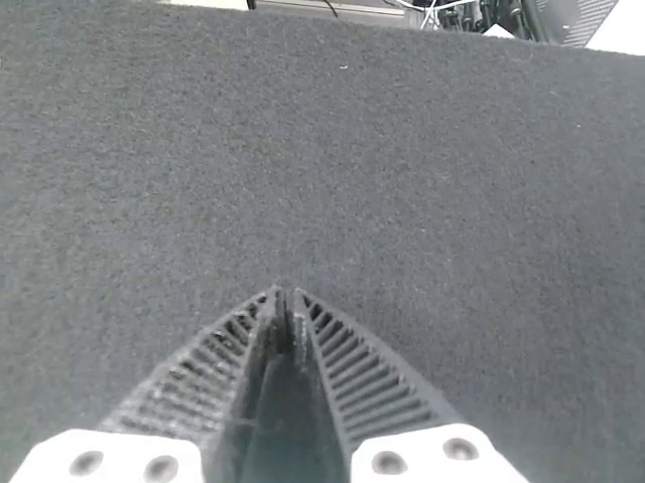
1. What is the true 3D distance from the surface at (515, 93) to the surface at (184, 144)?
11.8 cm
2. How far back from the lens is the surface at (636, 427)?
12.0 cm
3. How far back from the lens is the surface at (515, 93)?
16.6 cm
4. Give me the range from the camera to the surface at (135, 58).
16.8 cm
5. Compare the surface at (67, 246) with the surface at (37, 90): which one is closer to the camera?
the surface at (67, 246)
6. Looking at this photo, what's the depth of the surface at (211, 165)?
15.0 cm
